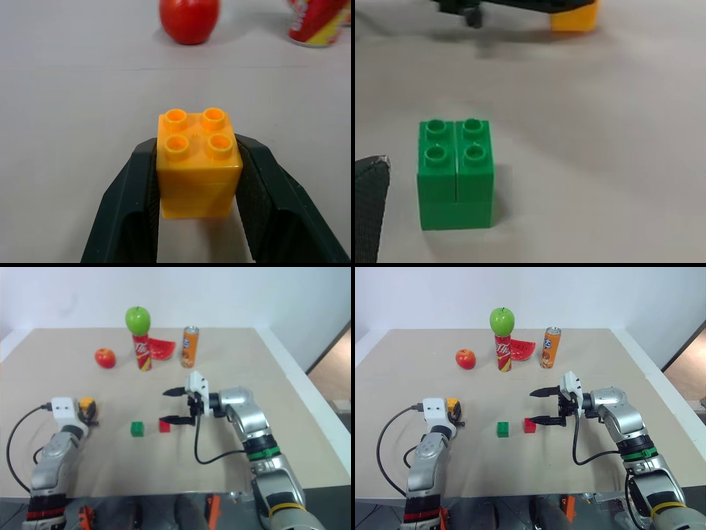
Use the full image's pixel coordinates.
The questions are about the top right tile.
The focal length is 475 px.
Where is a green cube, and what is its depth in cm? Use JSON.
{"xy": [450, 172], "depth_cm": 19.8}
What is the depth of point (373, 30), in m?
0.329
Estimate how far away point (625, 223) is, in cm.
23.1
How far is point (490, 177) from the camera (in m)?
0.200
